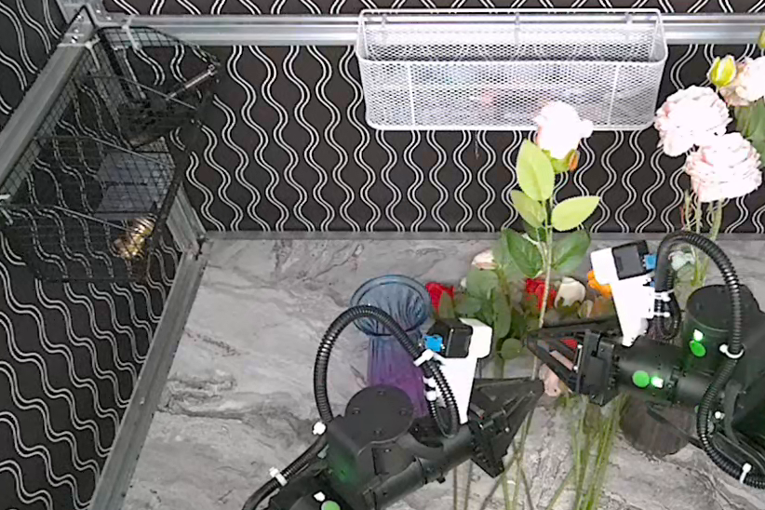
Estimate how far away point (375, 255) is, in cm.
120.9
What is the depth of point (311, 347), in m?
1.08
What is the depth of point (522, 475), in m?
0.94
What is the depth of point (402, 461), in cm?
58.0
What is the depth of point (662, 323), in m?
0.63
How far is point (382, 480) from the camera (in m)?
0.58
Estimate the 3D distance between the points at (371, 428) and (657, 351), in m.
0.26
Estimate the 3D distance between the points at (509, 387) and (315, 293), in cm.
55.9
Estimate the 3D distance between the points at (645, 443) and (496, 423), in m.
0.39
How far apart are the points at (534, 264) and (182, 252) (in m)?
0.83
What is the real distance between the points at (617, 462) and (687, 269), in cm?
34.4
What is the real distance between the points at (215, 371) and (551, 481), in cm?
52.7
